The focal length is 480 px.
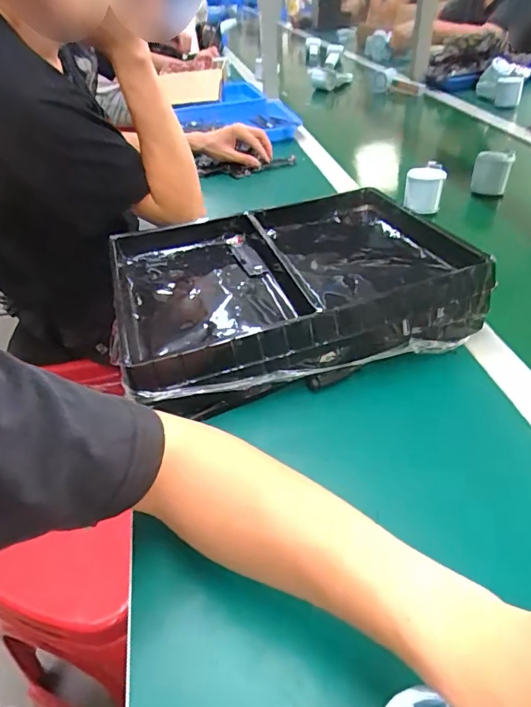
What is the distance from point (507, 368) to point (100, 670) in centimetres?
61.4

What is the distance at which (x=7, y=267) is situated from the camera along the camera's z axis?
78.0cm

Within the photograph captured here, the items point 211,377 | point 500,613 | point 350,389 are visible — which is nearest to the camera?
point 500,613

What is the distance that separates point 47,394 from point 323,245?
0.442 meters

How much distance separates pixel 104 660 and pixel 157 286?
1.547 feet

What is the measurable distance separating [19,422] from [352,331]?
0.297m

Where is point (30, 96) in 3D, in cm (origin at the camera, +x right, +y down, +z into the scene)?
(-30.6, -33.4, 63.0)

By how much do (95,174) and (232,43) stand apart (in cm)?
176.9

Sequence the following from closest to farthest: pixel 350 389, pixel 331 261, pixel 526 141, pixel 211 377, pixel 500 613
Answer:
pixel 500 613
pixel 211 377
pixel 350 389
pixel 331 261
pixel 526 141

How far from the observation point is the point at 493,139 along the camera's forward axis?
4.155 ft

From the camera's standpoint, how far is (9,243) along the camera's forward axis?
741 millimetres

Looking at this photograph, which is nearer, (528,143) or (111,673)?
(111,673)

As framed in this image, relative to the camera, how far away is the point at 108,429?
30.1 centimetres

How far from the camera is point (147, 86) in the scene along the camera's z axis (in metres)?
0.662

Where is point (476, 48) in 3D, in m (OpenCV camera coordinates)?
(0.610, -0.881, 1.398)

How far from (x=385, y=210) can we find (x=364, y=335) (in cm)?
30.8

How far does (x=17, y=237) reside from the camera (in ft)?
2.369

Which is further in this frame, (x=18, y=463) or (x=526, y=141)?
(x=526, y=141)

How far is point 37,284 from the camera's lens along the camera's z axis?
787mm

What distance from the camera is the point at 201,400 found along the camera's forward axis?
45.4cm

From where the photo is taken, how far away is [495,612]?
0.218m

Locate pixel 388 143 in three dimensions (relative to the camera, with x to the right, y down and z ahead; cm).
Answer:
(42.3, -72.4, 166.9)

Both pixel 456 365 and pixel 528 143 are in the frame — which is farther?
pixel 528 143
